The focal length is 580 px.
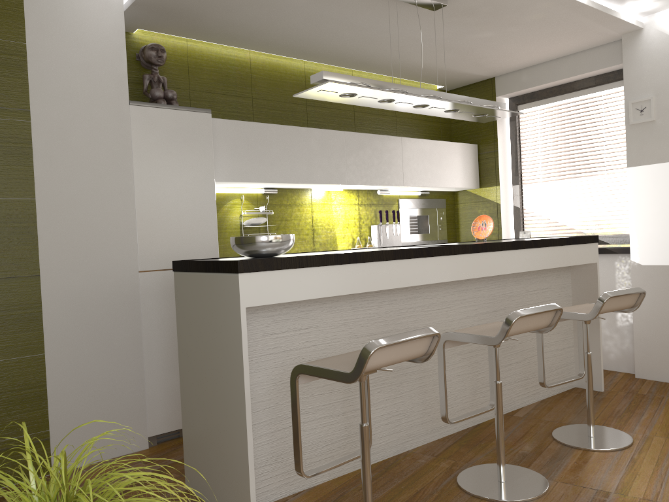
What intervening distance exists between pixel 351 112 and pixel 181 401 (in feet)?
10.3

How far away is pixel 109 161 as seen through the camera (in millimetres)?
3363

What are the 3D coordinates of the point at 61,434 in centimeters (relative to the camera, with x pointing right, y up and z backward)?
(-150, -101, -318)

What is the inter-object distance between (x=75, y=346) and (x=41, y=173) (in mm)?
965

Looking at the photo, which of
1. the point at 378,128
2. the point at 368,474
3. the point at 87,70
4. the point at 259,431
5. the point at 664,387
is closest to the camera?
the point at 368,474

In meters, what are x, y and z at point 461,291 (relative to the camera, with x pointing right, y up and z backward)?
(0.78, -0.25, -3.55)

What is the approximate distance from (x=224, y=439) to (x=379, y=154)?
118 inches

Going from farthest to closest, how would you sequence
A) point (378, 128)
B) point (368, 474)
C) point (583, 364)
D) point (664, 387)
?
point (378, 128) > point (664, 387) > point (583, 364) > point (368, 474)

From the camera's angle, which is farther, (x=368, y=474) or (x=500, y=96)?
(x=500, y=96)

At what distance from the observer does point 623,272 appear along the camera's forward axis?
4.68 metres

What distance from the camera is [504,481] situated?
2745 mm

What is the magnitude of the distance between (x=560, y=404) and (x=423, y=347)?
2250mm

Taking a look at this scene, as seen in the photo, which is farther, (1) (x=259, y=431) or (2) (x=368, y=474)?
(1) (x=259, y=431)

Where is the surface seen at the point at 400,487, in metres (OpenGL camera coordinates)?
(0.31, -1.13, -2.77)

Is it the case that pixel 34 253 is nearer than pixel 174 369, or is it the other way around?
pixel 34 253

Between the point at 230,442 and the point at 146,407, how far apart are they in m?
1.21

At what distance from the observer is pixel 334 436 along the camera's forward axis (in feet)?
9.56

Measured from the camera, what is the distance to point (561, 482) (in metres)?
2.74

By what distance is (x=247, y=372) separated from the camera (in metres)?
2.38

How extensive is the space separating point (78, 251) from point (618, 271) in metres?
4.03

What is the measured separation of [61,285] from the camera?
3194 millimetres

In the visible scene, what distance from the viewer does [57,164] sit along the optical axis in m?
3.19

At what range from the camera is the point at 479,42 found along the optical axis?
177 inches
